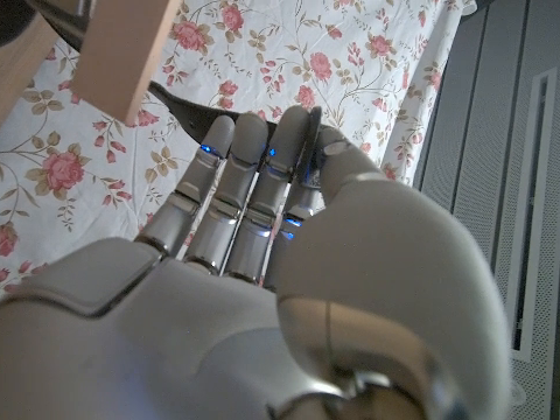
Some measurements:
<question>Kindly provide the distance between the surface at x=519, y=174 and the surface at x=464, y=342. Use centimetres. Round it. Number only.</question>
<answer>164</answer>
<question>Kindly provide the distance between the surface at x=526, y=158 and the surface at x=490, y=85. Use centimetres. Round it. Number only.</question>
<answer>52</answer>
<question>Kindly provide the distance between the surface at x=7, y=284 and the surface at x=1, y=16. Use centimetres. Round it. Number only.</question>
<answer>33</answer>
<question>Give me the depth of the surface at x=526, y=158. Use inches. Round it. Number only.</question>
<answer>52</answer>
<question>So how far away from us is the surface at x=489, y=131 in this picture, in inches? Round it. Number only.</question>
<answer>59</answer>
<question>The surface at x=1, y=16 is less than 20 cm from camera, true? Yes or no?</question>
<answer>No</answer>
